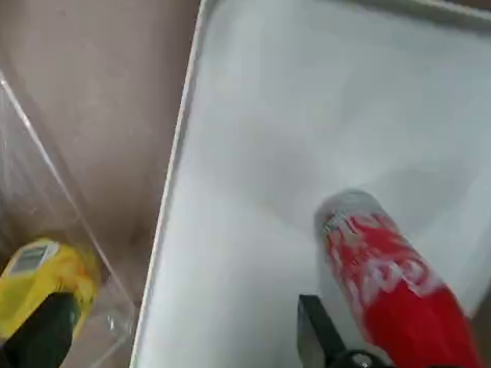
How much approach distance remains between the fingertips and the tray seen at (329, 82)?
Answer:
13.3 cm.
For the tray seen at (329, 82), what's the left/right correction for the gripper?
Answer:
8.9 cm right.
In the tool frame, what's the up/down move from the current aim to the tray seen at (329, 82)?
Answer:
9.6 cm up.
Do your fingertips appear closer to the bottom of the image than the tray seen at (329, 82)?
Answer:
Yes.
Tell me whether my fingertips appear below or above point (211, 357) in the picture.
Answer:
Above.
